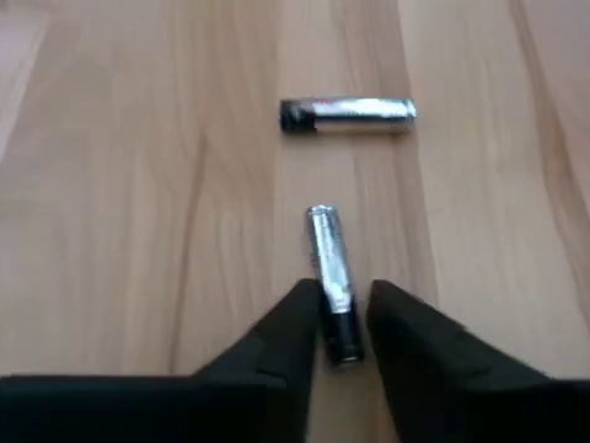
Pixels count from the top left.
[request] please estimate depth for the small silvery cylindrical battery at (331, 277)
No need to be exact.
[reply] 4in.
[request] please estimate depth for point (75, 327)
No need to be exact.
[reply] 4in.
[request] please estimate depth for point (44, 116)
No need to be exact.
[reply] 5in.
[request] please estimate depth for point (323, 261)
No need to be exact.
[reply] 4in.
